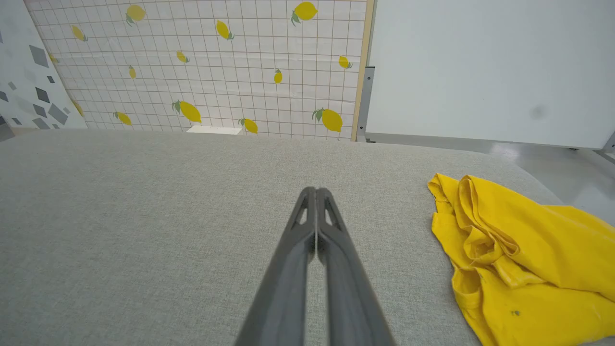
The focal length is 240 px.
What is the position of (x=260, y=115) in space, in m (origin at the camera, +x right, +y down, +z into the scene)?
(-0.190, -0.228, 0.952)

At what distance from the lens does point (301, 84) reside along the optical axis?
0.862 meters

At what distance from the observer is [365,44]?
2.510 ft

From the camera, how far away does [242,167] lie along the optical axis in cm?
35.4

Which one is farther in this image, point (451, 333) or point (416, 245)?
point (416, 245)

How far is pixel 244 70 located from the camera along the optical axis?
2.816 feet

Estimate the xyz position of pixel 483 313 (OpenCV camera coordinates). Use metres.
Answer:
(0.135, 0.109, 0.178)

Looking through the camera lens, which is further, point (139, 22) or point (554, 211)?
point (139, 22)

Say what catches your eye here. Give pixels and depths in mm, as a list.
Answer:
- garment (523,269): 204 mm

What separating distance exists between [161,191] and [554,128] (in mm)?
1469

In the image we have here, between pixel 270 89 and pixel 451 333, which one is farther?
pixel 270 89

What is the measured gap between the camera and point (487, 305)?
0.181 meters

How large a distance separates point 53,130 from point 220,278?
0.582 meters

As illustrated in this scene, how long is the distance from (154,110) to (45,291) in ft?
3.205

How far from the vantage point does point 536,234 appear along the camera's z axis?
0.229 m

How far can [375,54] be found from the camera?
3.049 feet

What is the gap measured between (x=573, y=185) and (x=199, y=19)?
1535 millimetres

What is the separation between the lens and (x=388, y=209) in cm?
28.7
